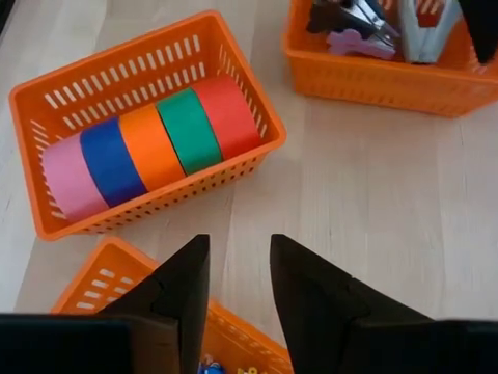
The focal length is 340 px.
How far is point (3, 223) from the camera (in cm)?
25.8
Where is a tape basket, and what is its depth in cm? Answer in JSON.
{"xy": [147, 140], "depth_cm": 19.5}
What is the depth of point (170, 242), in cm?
24.0
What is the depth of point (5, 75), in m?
0.31
